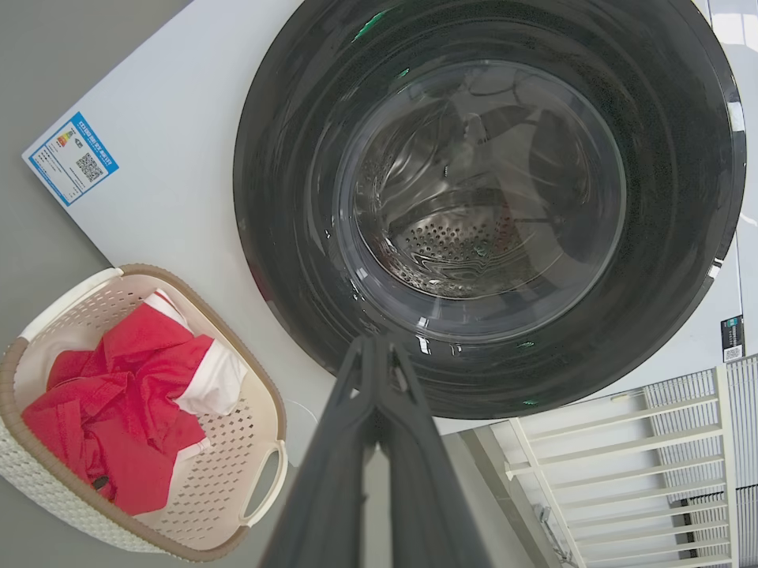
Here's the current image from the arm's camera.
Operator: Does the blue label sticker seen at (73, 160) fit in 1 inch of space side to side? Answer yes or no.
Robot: no
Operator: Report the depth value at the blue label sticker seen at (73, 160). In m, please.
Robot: Somewhere near 0.394 metres.
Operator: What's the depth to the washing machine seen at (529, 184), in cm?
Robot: Estimated at 38.1 centimetres.
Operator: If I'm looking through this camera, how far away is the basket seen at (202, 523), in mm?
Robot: Its depth is about 363 millimetres.
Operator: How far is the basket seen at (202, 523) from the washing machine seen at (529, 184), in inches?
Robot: Around 18.1 inches.
